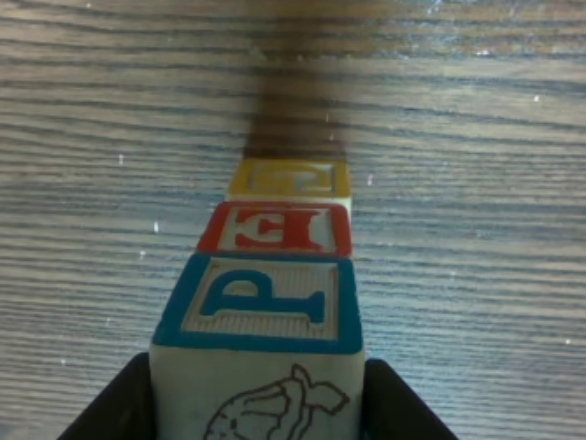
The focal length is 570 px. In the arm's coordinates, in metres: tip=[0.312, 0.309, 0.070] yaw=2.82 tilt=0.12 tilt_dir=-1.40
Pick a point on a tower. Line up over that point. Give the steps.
Tower: pixel (257, 302)
Going straight down, the gripper lands at: (274, 386)
Offset right in the picture ≈ -0.003 m
Offset up in the picture ≈ 0.017 m
Picture right, in the arm's axes = (cos(yaw), sin(yaw)) = (cos(2.82), sin(2.82)) = (-0.949, 0.316)
Picture up, in the arm's axes = (-sin(yaw), cos(yaw)) = (-0.316, -0.949)
Move = offset right × picture right + offset up × picture up = -0.003 × (-0.949, 0.316) + 0.017 × (-0.316, -0.949) = (-0.003, -0.017) m
New position = tip + move = (0.312, 0.309) + (-0.003, -0.017) = (0.309, 0.292) m
Length of the move = √((-0.003)² + (-0.017)²) = 0.017 m
Lined up to begin with (within 0.02 m)? 0.017 < 0.02, so yes
